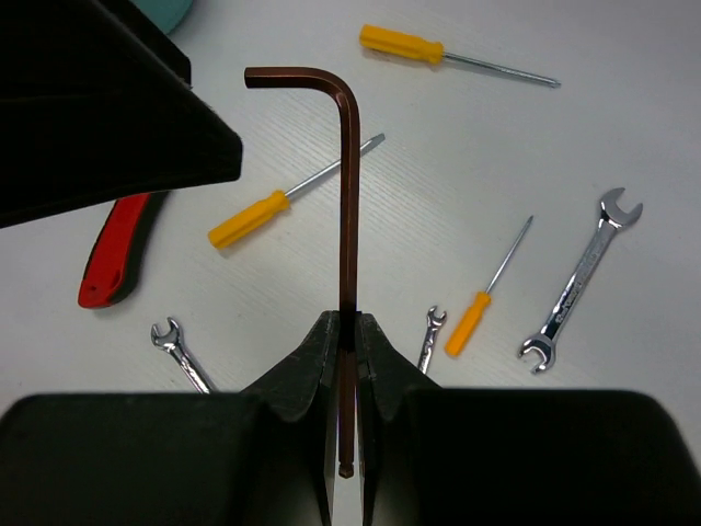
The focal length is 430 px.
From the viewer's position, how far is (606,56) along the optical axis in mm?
333

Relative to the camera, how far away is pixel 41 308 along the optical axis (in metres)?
0.356

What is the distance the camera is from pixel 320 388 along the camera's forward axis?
0.284 ft

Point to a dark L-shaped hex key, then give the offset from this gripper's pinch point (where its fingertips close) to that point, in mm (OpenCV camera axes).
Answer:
(346,208), offset (0, -37, -13)

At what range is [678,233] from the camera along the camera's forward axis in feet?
1.007

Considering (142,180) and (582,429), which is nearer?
(582,429)

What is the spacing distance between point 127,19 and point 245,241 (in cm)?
21.4

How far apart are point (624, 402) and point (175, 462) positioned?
0.112ft

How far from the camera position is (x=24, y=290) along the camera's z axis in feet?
1.181

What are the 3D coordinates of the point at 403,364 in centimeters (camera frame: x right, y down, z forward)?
(1.3, 2.3, 9.5)

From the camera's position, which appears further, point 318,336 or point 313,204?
point 313,204

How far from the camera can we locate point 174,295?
0.344 m

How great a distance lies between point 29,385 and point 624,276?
0.468 meters

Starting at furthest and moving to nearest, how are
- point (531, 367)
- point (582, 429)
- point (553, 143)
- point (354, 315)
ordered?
point (553, 143)
point (531, 367)
point (354, 315)
point (582, 429)

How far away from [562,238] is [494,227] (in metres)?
0.049

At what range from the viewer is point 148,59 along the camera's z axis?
0.292 ft

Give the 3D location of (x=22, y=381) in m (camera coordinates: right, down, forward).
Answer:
(-0.265, 0.098, 0.348)

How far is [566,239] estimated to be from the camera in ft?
1.035
